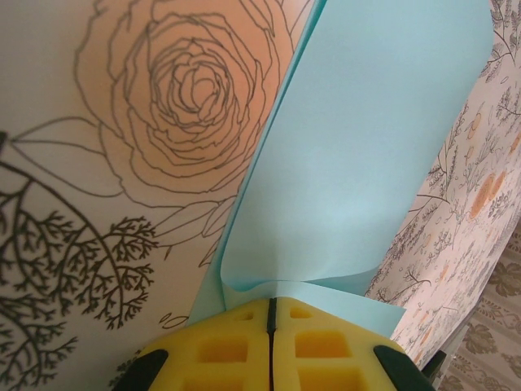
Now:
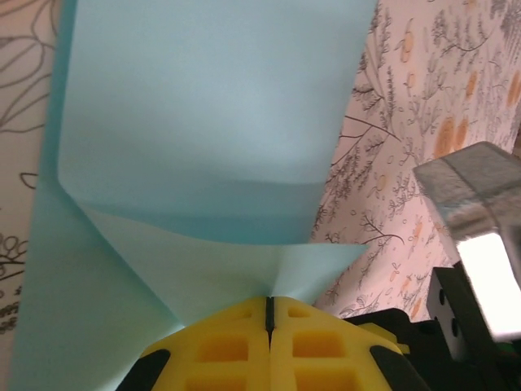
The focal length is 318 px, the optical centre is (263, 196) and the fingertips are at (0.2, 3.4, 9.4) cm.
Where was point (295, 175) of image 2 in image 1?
[367, 241]
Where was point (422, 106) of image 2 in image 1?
[473, 170]
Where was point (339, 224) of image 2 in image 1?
[389, 280]
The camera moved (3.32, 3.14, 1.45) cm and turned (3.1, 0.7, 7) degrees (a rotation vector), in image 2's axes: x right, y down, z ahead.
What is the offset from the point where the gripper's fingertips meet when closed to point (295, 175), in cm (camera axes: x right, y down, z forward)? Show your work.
Same point in image 1: (367, 241)
Lens distortion: small
Corrected for the turn = (367, 241) rotated by (-3.1, -0.7, -7) degrees = (369, 246)
Shift in x = 369 - 295 = 74 px
Pixels from centre = 369 - 263 = 106 px
Depth = (focal length × move right - pixels from centre × move ahead) / shift = (318 × 3.32 - 106 × 1.45) / 74 = (1055.76 - 153.7) / 74 = 902.06 / 74 = 12.2 cm
Right of the camera = (x - centre x) × depth / focal length = (295 - 263) × 12.2 / 318 = 1.2 cm
Down from the camera = (y - centre y) × depth / focal length = (175 - 196) × 12.2 / 318 = -0.8 cm
From the fingertips = (right, down, depth) - fingertips = (1.2, -0.8, 12.2) - (0.2, 3.4, 9.4) = (1.0, -4.2, 2.8) cm
Is that point where the fingertips would close? no
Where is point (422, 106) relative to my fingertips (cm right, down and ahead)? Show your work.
Same point in image 1: (473, 170)
Lens distortion: small
Corrected for the turn = (473, 170) rotated by (-3.1, -0.7, -7) degrees = (463, 163)
Shift in y = 163 - 106 = 57 px
Pixels from centre = 163 - 196 = -33 px
Depth = (focal length × move down - pixels from centre × move ahead) / shift = (318 × 3.14 - (-33) × 1.45) / 57 = (998.52 - (-47.85)) / 57 = 1046.37 / 57 = 18.4 cm
Right of the camera = (x - centre x) × depth / focal length = (422 - 263) × 18.4 / 318 = 9.2 cm
Down from the camera = (y - centre y) × depth / focal length = (106 - 196) × 18.4 / 318 = -5.2 cm
From the fingertips = (right, down, depth) - fingertips = (9.2, -5.2, 18.4) - (0.2, 3.4, 9.4) = (9.0, -8.6, 9.0) cm
Is that point where the fingertips would close? no
